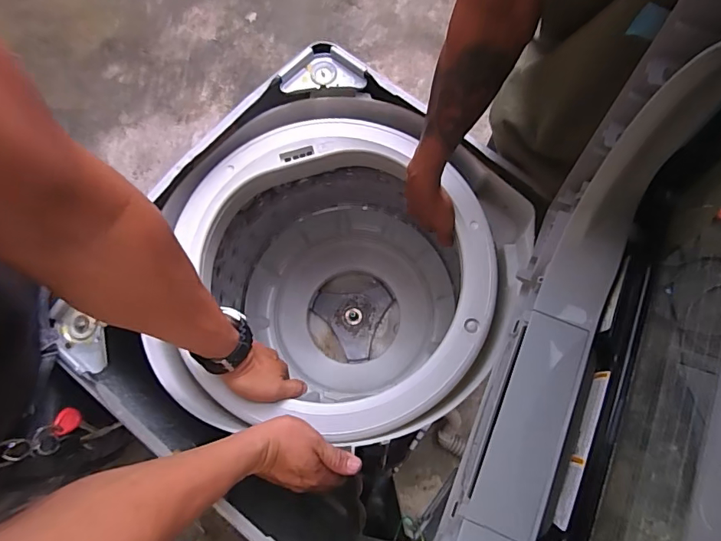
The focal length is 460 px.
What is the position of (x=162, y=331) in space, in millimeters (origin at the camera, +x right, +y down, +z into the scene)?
(-182, 56, 433)

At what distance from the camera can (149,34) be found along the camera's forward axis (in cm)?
162.5

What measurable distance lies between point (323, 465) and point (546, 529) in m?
0.241

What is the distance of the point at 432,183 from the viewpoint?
57.6cm

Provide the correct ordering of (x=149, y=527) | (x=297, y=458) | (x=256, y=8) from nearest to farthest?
(x=149, y=527) → (x=297, y=458) → (x=256, y=8)

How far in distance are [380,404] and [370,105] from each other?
1.356ft

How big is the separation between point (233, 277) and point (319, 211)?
0.238 metres

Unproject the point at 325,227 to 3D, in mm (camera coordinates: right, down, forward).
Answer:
(-76, -94, 1023)

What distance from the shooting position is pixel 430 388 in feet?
1.848

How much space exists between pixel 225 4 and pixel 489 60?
4.816 feet

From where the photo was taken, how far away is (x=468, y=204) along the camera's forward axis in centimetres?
61.8

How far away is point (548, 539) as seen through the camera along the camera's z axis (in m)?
0.355

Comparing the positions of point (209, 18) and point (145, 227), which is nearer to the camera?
point (145, 227)

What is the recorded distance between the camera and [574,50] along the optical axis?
388mm

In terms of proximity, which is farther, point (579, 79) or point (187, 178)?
point (187, 178)

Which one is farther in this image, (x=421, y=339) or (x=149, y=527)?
(x=421, y=339)

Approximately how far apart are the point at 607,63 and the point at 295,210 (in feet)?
2.289

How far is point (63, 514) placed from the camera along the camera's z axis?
0.325 meters

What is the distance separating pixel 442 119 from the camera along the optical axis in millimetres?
499

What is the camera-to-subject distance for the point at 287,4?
1.678 meters

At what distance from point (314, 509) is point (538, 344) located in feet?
1.757

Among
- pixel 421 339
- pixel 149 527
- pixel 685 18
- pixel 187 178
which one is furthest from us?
pixel 421 339

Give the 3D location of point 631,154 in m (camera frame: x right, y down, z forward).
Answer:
(0.196, -0.084, 0.325)
